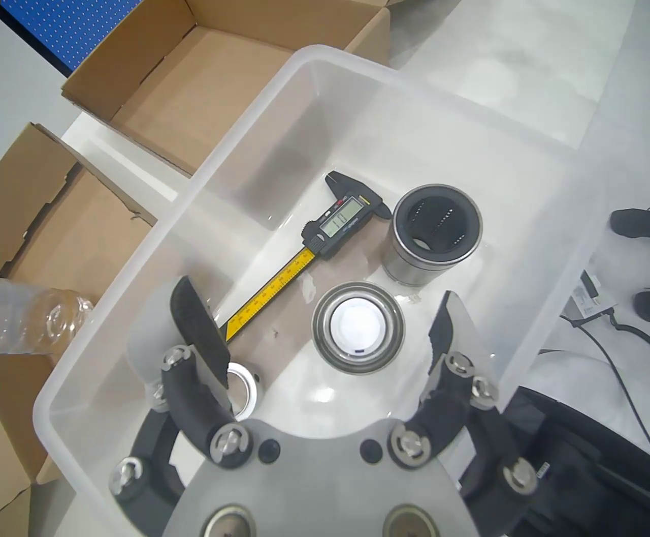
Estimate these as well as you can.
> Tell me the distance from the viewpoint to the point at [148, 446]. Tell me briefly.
Estimated at 7.1 cm.
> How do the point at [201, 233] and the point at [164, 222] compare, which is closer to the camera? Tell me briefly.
The point at [164, 222], by the look of it.
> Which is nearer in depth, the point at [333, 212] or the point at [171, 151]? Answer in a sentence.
The point at [333, 212] sits closer.
